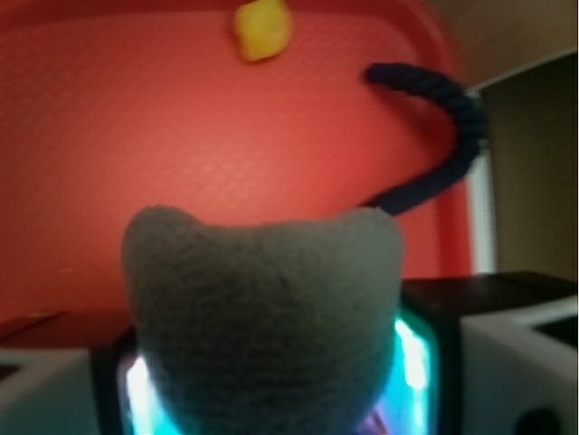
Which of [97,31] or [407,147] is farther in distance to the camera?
[407,147]

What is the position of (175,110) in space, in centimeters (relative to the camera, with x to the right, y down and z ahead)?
(-5.8, -6.5, 17.1)

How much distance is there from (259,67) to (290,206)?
0.287 ft

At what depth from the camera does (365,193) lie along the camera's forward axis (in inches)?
7.77

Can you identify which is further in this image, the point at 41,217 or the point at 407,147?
the point at 407,147

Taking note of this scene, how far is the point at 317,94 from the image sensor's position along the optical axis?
0.190 m

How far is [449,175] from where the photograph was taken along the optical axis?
0.189 metres

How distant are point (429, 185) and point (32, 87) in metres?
0.246

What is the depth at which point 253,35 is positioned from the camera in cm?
17.0

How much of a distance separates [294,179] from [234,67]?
3.03 inches

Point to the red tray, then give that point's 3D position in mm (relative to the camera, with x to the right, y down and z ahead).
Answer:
[136, 136], at (-79, -49, 167)

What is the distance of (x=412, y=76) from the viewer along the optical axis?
0.580 feet

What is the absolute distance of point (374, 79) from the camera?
0.631 feet

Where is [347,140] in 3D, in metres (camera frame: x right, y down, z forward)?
(0.048, -0.053, 0.195)

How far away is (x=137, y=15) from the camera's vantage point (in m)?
0.164

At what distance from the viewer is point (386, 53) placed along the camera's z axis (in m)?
0.196

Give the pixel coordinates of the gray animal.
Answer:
(262, 317)

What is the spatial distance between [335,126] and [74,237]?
170 mm
